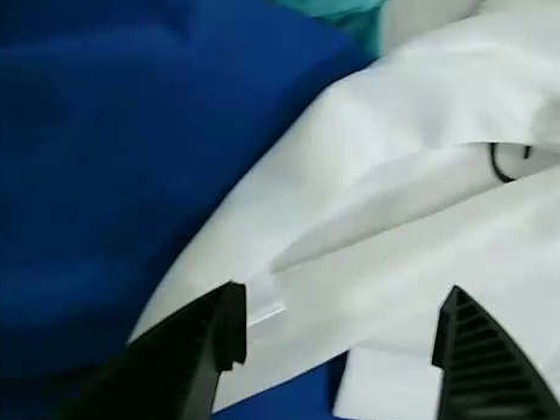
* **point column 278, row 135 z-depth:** 6.5 inches.
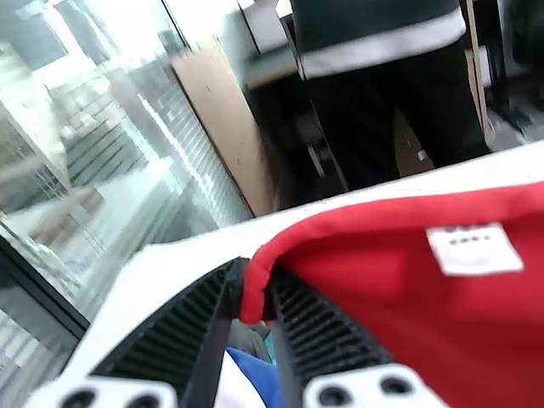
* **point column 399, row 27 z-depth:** 36.1 inches.
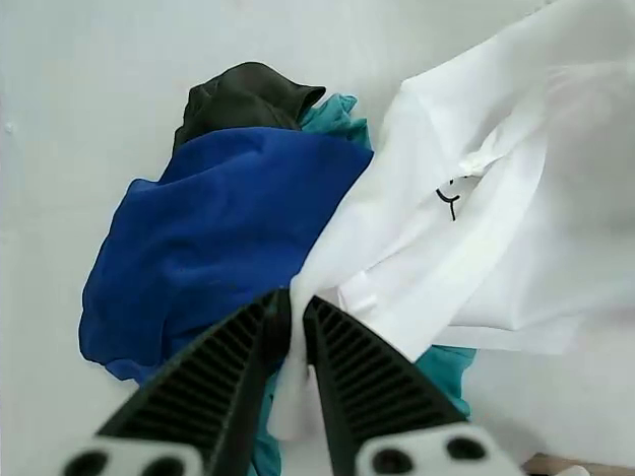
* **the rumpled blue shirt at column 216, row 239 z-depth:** 11.1 inches.
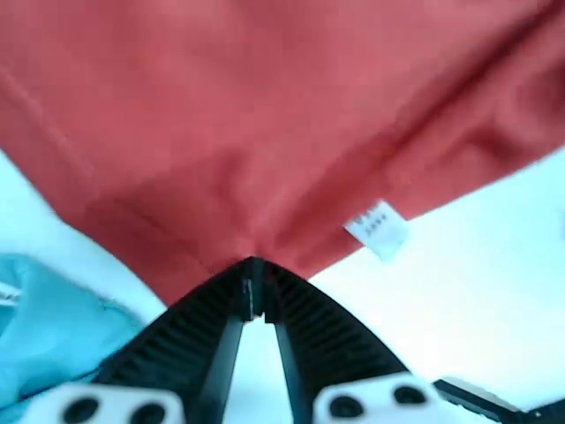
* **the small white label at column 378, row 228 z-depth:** 5.4 inches.
